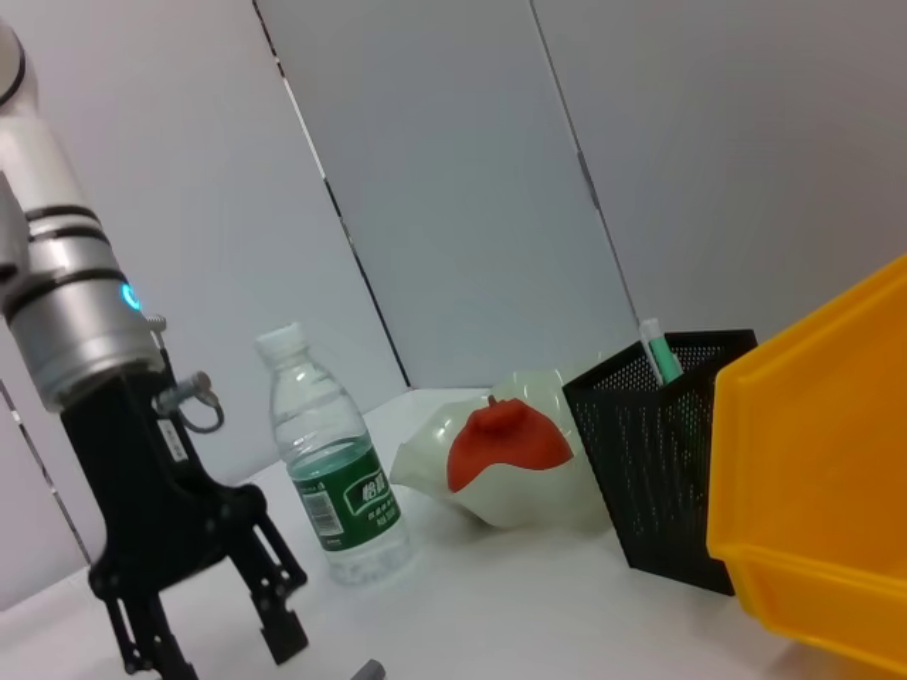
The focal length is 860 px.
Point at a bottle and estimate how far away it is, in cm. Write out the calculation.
Location: (322, 438)
Endpoints: (275, 330), (382, 577)
Apparent span = √((382 - 275)² + (577 - 330)²) = 269 px
Actual span ≈ 17.9 cm
Depth = focal length × actual span / apparent span = 860 × 17.9 / 269 = 57.2 cm
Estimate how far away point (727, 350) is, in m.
0.419
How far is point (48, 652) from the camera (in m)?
0.673
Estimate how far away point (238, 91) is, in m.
0.964
